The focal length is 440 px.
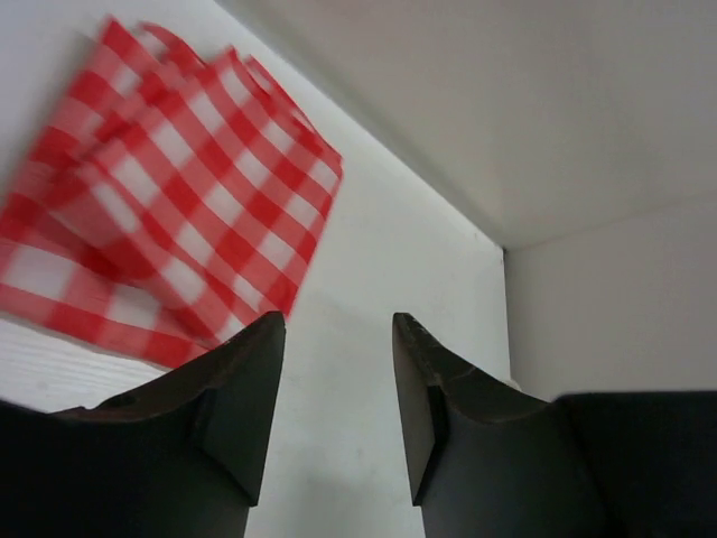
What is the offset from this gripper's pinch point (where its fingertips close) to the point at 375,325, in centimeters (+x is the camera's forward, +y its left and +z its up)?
(38.3, -2.3, -4.5)

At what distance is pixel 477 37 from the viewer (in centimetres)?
49.3

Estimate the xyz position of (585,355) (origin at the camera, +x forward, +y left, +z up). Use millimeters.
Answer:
(760, -391, -140)

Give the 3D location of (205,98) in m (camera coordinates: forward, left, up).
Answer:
(0.414, 0.148, 0.169)

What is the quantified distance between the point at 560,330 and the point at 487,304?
0.152m

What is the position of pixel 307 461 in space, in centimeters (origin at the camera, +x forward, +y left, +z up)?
(41.0, 5.1, -17.4)

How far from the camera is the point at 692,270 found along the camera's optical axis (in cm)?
69.2

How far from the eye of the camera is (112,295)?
30.8 centimetres

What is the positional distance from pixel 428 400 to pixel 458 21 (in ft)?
1.651

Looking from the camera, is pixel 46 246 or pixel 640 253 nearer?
pixel 46 246

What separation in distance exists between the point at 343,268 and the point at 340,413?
0.163 metres

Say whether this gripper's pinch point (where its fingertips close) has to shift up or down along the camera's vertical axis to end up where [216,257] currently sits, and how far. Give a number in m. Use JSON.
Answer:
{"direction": "up", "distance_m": 0.032}

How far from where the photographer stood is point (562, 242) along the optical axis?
836mm

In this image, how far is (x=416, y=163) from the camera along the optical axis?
2.254 feet

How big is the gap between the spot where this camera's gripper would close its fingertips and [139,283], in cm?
23.5

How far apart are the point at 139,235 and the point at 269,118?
0.214m

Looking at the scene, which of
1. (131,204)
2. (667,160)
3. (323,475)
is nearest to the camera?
(131,204)

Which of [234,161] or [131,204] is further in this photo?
[234,161]

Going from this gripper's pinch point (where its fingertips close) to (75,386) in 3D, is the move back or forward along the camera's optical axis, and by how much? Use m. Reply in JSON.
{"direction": "forward", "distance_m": 0.140}

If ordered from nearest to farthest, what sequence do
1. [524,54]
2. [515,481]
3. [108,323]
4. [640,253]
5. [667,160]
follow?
[515,481] → [108,323] → [524,54] → [667,160] → [640,253]

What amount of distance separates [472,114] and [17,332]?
0.547 meters

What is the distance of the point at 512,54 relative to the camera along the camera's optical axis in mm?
505

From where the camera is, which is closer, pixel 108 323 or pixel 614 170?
pixel 108 323

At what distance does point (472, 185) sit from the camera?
28.36 inches

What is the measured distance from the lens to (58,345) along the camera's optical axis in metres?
0.288

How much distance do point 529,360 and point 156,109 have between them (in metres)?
0.737

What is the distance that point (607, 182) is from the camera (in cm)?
66.6
